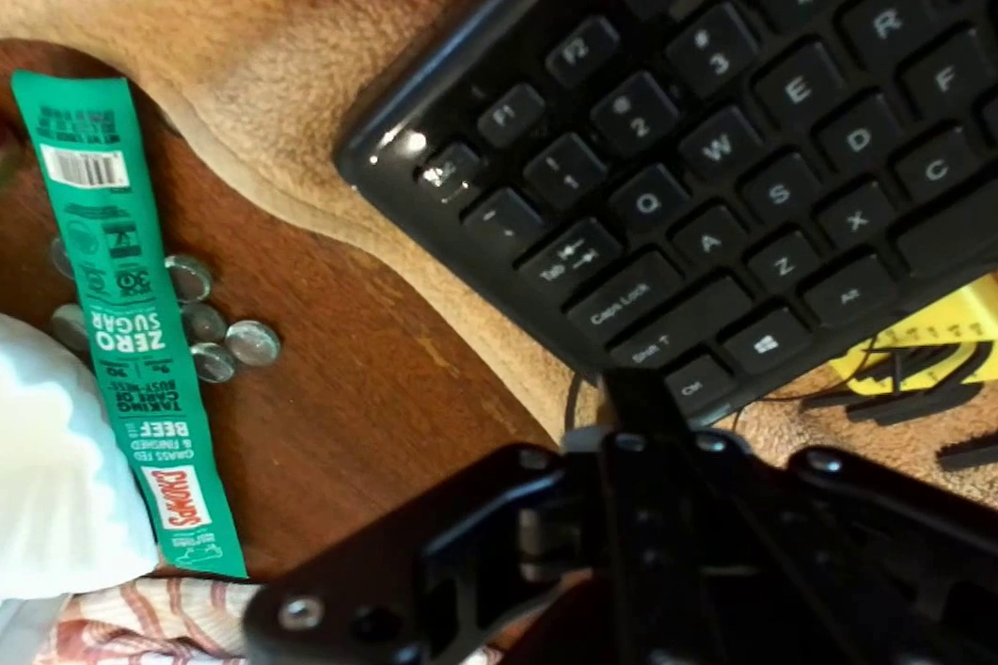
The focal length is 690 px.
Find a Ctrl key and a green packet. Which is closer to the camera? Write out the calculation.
Ctrl key: pixel (694, 383), depth ≈ 19.7 cm
Green packet: pixel (130, 330), depth ≈ 23.2 cm
Depths: 19.7 < 23.2
Closer to the camera: Ctrl key
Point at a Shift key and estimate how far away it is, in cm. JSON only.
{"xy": [680, 321], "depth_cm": 18.2}
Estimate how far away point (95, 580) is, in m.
0.292
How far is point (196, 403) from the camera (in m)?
0.263
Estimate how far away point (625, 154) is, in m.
0.151
